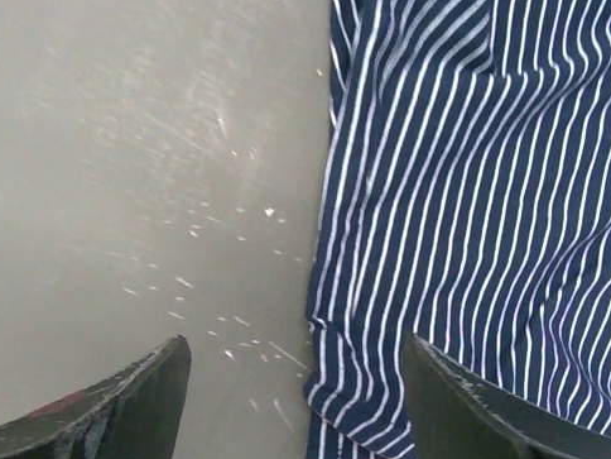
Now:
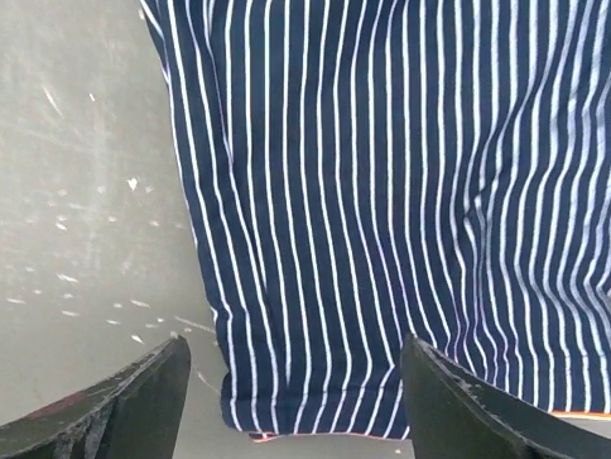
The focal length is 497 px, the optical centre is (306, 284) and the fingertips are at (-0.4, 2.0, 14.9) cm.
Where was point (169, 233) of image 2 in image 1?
[287, 263]
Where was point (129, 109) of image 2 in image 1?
[286, 146]
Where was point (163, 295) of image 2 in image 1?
[264, 318]
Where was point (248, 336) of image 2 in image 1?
[339, 347]
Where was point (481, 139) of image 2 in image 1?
[578, 240]
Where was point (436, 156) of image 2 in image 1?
[539, 243]
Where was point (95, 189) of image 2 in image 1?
[234, 208]
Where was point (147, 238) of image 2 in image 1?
[266, 263]
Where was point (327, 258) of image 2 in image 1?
[416, 307]
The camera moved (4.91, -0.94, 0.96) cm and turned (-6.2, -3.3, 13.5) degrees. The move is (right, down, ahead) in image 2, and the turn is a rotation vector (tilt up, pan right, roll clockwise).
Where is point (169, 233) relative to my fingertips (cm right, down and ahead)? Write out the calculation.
Same point in image 1: (287, 263)
Lens distortion: small
Corrected for the turn = (287, 263) rotated by (6.2, 3.3, -13.5) degrees = (305, 211)
Parallax in x = 305 - 169 = 136 px
Pixels from centre = 305 - 306 = -1 px
Depth = (focal length × move right - pixels from centre × move ahead) / parallax = (497 × 4.91 - (-1) × 0.96) / 136 = (2440.27 - (-0.96)) / 136 = 2441.23 / 136 = 18.0 cm
Right of the camera = (x - centre x) × depth / focal length = (169 - 306) × 18.0 / 497 = -5.0 cm
Down from the camera = (y - centre y) × depth / focal length = (233 - 284) × 18.0 / 497 = -1.8 cm
Offset = (right, down, depth) - fingertips = (-5.0, -1.8, 18.0) - (-0.4, 2.0, 14.9) = (-4.6, -3.8, 3.1) cm
Is that point where the fingertips would close? no
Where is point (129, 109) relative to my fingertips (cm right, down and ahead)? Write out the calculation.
Same point in image 1: (286, 146)
Lens distortion: small
Corrected for the turn = (286, 146) rotated by (6.2, 3.3, -13.5) degrees = (275, 92)
Parallax in x = 275 - 129 = 146 px
Pixels from centre = 275 - 306 = -31 px
Depth = (focal length × move right - pixels from centre × move ahead) / parallax = (497 × 4.91 - (-31) × 0.96) / 146 = (2440.27 - (-29.76)) / 146 = 2470.03 / 146 = 16.9 cm
Right of the camera = (x - centre x) × depth / focal length = (129 - 306) × 16.9 / 497 = -6.0 cm
Down from the camera = (y - centre y) × depth / focal length = (109 - 284) × 16.9 / 497 = -6.0 cm
Offset = (right, down, depth) - fingertips = (-6.0, -6.0, 16.9) - (-0.4, 2.0, 14.9) = (-5.6, -8.0, 2.0) cm
Is that point where the fingertips would close? no
